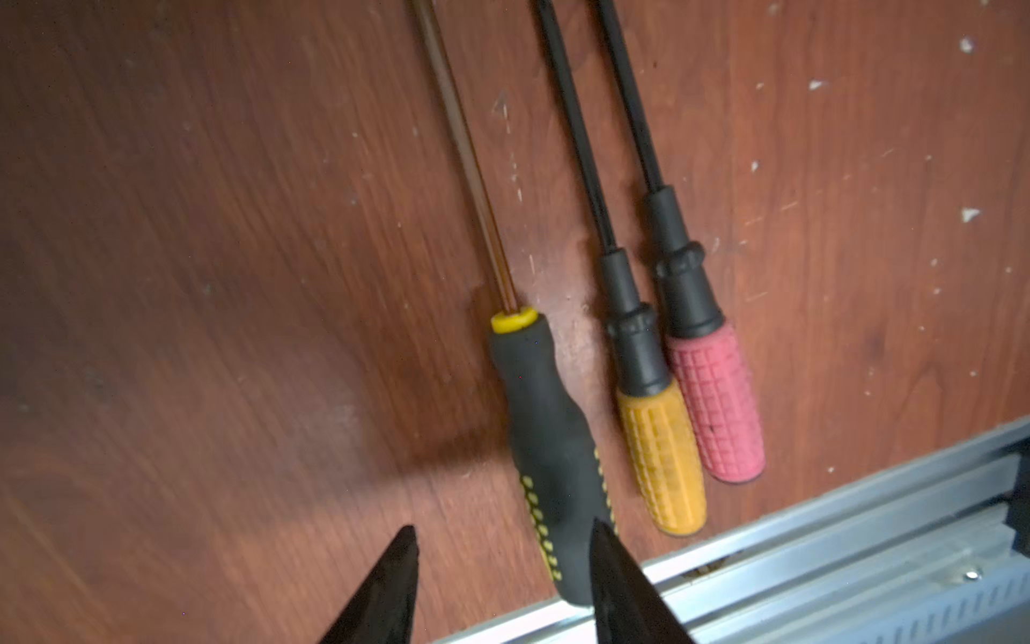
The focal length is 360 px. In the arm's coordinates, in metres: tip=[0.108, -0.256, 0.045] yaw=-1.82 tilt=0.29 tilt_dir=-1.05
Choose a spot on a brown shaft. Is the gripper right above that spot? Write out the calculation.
Brown shaft: pixel (488, 238)
Going straight down, the gripper lands at: (489, 451)
Offset right in the image ~ 0.000 m
Offset up in the image ~ 0.069 m
Image right, in the arm's axes = (cos(yaw), sin(yaw)) = (cos(-1.82), sin(-1.82)) = (-0.247, -0.969)
Image up, in the arm's axes = (-sin(yaw), cos(yaw)) = (0.969, -0.247)
Move = offset right * image right + offset up * image up = 0.000 * (-0.247, -0.969) + 0.069 * (0.969, -0.247) = (0.067, -0.017) m
Target = tip + move = (0.108, -0.256) + (0.067, -0.017) = (0.175, -0.273) m
Length of the move = sqrt(0.067**2 + (-0.017)**2) = 0.069 m
Lined up (within 0.02 m)? 0.069 >= 0.02, so no
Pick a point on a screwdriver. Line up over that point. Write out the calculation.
Screwdriver: pixel (652, 410)
Going straight down, the gripper lands at: (489, 451)
Offset right in the image ~ 0.049 m
Offset up in the image ~ 0.020 m
Image right, in the arm's axes = (cos(yaw), sin(yaw)) = (cos(-1.82), sin(-1.82)) = (-0.247, -0.969)
Image up, in the arm's axes = (-sin(yaw), cos(yaw)) = (0.969, -0.247)
Move = offset right * image right + offset up * image up = 0.049 * (-0.247, -0.969) + 0.020 * (0.969, -0.247) = (0.007, -0.052) m
Target = tip + move = (0.108, -0.256) + (0.007, -0.052) = (0.115, -0.308) m
Length of the move = sqrt(0.007**2 + (-0.052)**2) = 0.052 m
Already lined up (within 0.02 m)? 0.052 >= 0.02, so no
